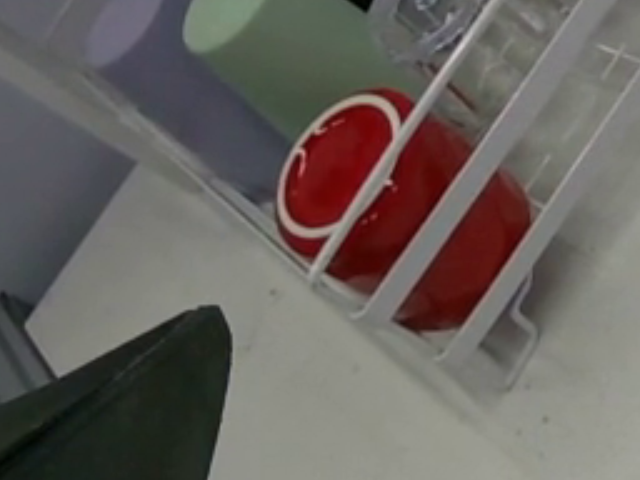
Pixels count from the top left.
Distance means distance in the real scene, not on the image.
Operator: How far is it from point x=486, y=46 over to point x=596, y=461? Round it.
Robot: The direct distance between point x=486, y=46 and point x=596, y=461 works out to 19cm.
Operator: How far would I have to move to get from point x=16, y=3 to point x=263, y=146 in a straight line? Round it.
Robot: The distance separating point x=16, y=3 and point x=263, y=146 is roughly 33cm.
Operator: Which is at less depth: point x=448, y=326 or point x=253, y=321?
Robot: Of point x=448, y=326 and point x=253, y=321, the camera is closer to point x=448, y=326.
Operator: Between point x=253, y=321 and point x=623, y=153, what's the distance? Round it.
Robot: A string stretched from point x=253, y=321 to point x=623, y=153 would measure 26cm.
